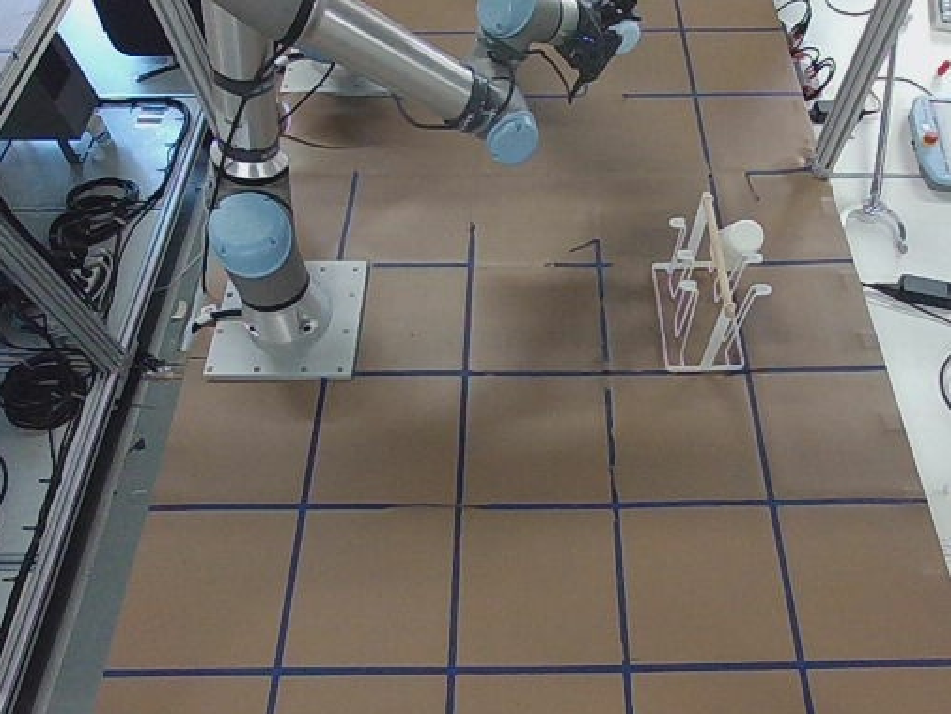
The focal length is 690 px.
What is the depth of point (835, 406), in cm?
114.1
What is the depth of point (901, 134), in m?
1.563
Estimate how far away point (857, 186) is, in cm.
149.5
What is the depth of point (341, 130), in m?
1.475
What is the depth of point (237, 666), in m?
0.950
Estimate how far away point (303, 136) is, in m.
1.451
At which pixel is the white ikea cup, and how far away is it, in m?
(741, 241), 1.126 m
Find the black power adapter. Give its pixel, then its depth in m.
(944, 294), 1.327 m
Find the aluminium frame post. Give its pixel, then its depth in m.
(893, 2), 1.100 m
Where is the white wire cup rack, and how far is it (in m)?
(694, 339), 1.196 m
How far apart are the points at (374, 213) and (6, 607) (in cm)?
128.6
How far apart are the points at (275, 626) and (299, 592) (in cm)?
5.5
